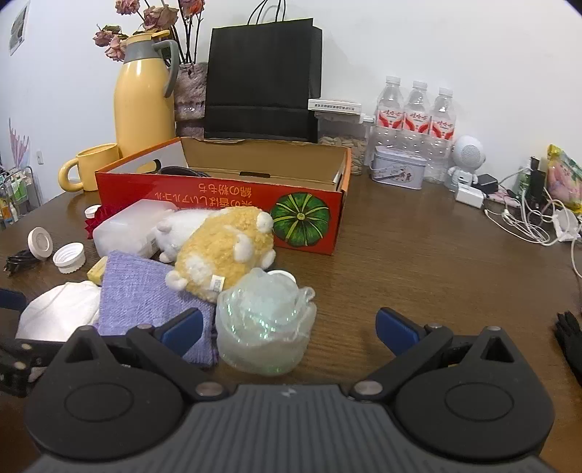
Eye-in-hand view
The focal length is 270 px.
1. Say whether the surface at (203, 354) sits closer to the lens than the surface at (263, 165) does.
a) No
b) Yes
b)
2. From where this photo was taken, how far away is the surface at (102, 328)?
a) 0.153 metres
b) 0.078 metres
a)
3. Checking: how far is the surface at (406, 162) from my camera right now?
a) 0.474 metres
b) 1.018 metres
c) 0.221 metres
a)
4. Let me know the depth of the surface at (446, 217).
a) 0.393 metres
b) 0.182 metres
a)
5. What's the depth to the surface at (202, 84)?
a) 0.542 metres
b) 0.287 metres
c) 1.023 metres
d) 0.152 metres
a)
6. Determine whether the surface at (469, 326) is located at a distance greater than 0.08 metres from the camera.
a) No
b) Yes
b)
